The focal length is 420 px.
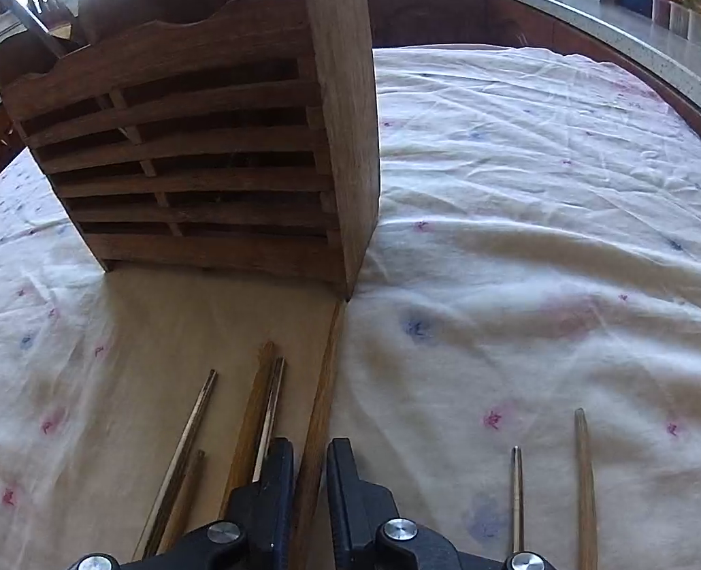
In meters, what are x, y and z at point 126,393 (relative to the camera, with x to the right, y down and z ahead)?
(-0.087, 0.041, 0.143)

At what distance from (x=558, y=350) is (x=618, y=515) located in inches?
2.57

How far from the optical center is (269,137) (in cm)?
12.4

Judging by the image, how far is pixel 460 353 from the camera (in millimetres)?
146

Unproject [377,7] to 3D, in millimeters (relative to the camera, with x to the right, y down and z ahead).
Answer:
(97, -784, 994)

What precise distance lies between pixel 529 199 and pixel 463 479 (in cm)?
15.3

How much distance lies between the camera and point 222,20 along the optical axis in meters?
0.096

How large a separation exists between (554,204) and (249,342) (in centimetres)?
16.9

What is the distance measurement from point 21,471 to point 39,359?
0.060 meters

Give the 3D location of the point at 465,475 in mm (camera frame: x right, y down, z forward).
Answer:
(36, 56, 115)

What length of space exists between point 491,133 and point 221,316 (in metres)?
0.213

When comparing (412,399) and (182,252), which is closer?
(412,399)

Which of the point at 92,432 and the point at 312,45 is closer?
the point at 312,45

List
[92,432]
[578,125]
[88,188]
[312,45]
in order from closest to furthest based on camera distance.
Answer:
[312,45] < [92,432] < [88,188] < [578,125]

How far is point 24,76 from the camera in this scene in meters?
0.117

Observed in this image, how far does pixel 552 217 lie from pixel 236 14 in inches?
6.75

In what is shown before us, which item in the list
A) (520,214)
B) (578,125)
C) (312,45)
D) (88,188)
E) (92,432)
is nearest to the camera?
(312,45)

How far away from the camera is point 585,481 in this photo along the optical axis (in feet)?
0.352

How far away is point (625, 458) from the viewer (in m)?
0.110

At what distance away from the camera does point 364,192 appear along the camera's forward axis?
16.9 cm

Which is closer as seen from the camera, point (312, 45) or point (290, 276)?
point (312, 45)

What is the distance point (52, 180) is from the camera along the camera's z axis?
158 mm

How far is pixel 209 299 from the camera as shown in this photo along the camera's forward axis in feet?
0.574
